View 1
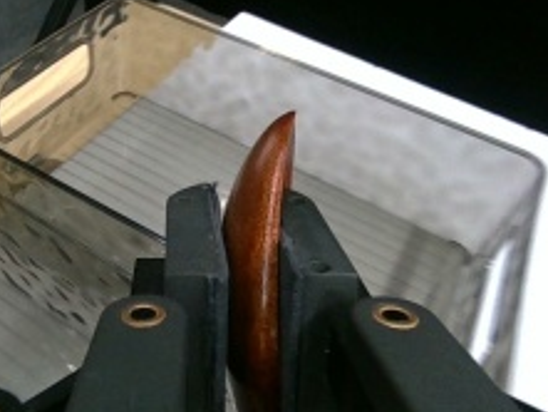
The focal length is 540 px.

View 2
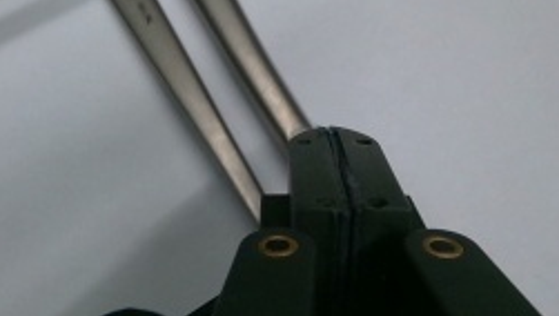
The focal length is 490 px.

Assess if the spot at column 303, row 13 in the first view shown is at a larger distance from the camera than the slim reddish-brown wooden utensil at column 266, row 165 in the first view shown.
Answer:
Yes
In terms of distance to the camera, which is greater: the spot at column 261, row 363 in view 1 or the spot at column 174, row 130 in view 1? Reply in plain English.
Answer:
That's the spot at column 174, row 130 in view 1.
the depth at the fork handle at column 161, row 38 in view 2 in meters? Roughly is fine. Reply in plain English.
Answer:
Roughly 0.14 m.
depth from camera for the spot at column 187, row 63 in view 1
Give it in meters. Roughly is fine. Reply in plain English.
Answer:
The depth is 0.35 m.
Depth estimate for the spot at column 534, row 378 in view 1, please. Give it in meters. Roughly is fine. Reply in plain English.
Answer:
Roughly 0.29 m from the viewpoint.
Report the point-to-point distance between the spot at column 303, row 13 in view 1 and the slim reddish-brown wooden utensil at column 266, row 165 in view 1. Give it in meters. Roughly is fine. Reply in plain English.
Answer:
roughly 0.63 m
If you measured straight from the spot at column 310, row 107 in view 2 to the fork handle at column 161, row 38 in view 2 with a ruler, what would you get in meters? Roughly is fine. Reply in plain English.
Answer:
Estimated: 0.05 m.
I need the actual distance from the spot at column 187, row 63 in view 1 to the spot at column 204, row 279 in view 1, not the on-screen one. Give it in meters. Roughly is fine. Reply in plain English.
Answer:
That's roughly 0.29 m.
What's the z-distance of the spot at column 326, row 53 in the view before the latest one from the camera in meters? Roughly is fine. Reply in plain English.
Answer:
Somewhere near 0.47 m.
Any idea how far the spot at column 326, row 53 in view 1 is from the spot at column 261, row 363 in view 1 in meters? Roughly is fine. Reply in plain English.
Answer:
Roughly 0.42 m.
